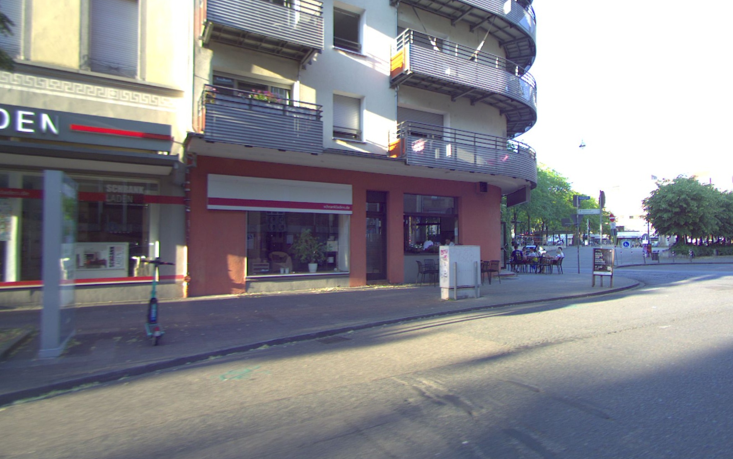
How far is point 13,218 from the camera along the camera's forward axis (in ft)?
31.0

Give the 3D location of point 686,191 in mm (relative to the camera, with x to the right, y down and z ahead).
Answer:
(28821, -3318, 36307)

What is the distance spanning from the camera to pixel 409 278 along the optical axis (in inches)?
571

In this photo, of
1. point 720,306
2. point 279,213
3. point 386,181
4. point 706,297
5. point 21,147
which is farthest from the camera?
point 279,213

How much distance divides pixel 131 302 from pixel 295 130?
18.6 ft

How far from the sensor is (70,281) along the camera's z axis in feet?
31.9

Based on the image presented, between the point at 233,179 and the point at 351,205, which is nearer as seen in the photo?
the point at 233,179

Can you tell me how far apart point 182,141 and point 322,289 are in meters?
5.32

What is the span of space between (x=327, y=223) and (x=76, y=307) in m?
7.49

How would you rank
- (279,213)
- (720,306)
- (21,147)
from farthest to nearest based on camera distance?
(279,213)
(720,306)
(21,147)

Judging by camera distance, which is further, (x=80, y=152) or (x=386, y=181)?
(x=386, y=181)

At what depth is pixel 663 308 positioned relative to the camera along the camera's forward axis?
8883 mm

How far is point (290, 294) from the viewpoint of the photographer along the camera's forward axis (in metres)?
10.8

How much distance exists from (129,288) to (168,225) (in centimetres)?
176

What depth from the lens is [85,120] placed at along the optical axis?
347 inches

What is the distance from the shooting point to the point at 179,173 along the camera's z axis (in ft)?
35.9

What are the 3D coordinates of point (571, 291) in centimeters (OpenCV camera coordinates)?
(600, 174, 1184)

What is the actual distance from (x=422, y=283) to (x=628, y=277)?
9138mm

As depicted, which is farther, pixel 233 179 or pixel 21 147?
pixel 233 179

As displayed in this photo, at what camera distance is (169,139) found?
33.2 ft

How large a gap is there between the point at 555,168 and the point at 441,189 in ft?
201

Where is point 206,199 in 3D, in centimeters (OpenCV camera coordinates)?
(-434, -78, 1113)

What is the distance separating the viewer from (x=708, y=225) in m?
40.2
